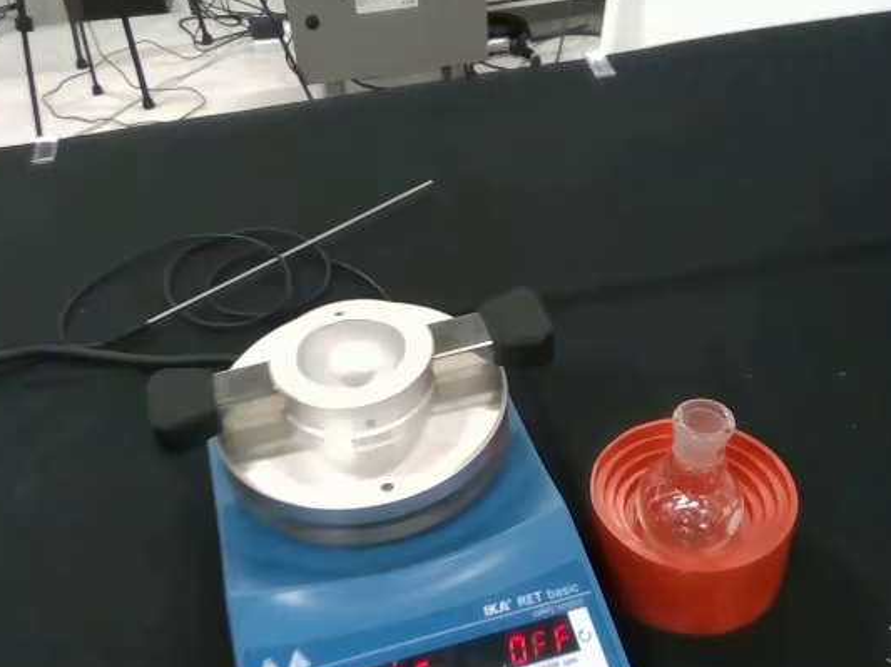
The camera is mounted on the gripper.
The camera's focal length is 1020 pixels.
- Set the gripper width for the flask: how wide is it? In m, please. Leave out the unit.
= 0.041
- Check the length of the flask. In m, please. Leave out the unit.
= 0.072
- Along the viewing direction, how far away is the blue stirrer? In m, please. Leave out the unit.
= 0.438
